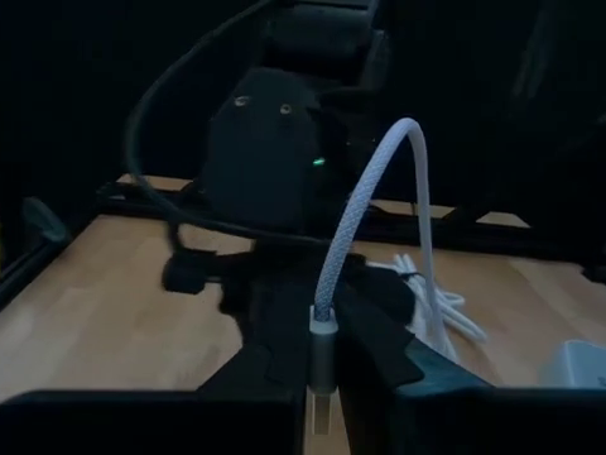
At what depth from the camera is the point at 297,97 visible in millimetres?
198

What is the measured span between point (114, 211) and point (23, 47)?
0.851 m

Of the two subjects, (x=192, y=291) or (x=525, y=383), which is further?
(x=525, y=383)

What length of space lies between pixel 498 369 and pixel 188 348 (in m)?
0.295

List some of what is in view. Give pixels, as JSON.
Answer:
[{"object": "thin white braided cable", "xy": [375, 178]}]

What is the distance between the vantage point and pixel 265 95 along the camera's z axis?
20.0 centimetres

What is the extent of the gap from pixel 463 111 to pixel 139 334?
105.7cm

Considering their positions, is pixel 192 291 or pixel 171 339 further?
pixel 171 339

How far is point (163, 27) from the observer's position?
3.366 ft

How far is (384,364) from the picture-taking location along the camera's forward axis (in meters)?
0.065

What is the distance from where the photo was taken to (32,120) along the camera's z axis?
1.149 meters

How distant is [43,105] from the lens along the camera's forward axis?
113.5 cm

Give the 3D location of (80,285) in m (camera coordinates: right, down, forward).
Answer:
(-0.240, 0.062, 0.423)

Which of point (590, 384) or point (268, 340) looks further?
point (590, 384)

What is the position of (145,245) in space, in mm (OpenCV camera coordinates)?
(-206, 24, 519)

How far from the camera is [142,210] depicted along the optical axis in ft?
1.916

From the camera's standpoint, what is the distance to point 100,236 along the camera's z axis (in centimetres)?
52.2

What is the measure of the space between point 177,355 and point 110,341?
6.3cm
